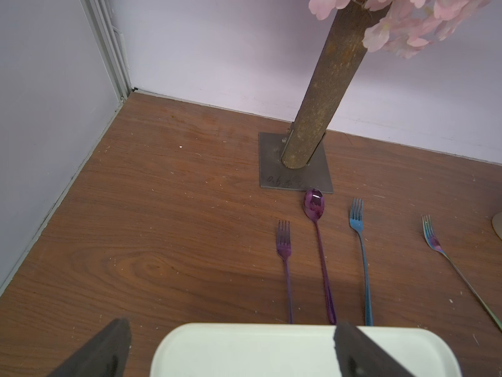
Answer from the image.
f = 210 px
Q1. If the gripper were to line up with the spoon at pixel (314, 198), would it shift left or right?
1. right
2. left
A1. 1

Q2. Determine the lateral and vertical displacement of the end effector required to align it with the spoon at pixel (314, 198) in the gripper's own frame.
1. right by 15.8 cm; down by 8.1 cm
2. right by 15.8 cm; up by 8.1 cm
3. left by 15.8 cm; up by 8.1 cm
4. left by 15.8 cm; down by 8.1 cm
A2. 1

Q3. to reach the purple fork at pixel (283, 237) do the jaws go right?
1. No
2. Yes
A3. 2

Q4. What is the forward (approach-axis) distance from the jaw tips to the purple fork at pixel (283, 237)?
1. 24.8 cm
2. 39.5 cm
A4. 1

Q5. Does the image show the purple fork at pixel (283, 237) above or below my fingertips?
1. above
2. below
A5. 1

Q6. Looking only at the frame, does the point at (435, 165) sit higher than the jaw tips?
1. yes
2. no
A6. 1

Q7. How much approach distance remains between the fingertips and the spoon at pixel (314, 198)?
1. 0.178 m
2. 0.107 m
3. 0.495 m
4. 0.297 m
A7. 4

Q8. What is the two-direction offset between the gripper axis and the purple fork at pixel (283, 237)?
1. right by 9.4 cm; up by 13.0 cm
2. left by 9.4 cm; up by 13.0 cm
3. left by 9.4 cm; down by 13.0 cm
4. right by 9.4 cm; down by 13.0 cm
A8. 4

